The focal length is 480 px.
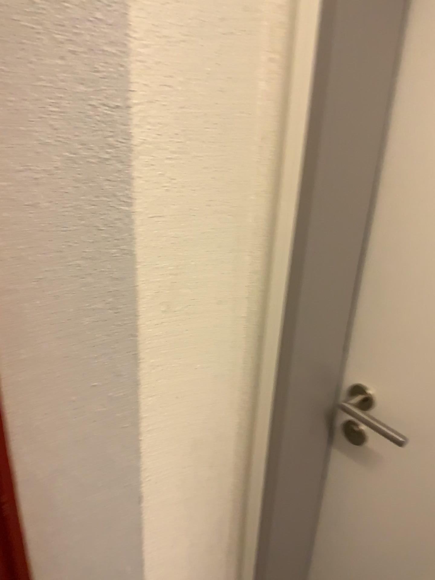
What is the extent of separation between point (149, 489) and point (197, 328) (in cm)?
26

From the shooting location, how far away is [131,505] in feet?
2.42

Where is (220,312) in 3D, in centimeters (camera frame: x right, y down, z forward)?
(1, 5, 84)

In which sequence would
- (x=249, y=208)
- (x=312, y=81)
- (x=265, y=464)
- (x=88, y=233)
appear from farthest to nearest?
1. (x=265, y=464)
2. (x=249, y=208)
3. (x=312, y=81)
4. (x=88, y=233)

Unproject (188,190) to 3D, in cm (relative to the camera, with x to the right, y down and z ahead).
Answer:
(-4, -13, 67)

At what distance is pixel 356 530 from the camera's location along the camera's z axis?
1.02 metres

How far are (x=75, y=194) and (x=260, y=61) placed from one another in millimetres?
351

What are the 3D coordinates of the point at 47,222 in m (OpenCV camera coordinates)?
(-0.22, -0.08, 0.64)

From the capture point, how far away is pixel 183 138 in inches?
24.6

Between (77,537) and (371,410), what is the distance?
595 mm

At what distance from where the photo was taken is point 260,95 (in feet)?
2.42

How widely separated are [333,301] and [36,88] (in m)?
0.58

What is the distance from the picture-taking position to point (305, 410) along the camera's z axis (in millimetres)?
934

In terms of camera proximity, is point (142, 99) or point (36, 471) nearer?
point (142, 99)

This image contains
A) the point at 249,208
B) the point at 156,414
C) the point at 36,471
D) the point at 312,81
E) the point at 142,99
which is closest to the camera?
the point at 142,99

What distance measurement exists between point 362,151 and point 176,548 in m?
0.80

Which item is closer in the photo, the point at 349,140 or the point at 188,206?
the point at 188,206

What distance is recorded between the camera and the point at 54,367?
0.73 metres

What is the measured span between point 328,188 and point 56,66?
42 cm

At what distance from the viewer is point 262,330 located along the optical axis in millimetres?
911

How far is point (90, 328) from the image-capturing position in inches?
25.4

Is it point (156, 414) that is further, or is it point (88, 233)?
point (156, 414)

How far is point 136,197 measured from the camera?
0.57m
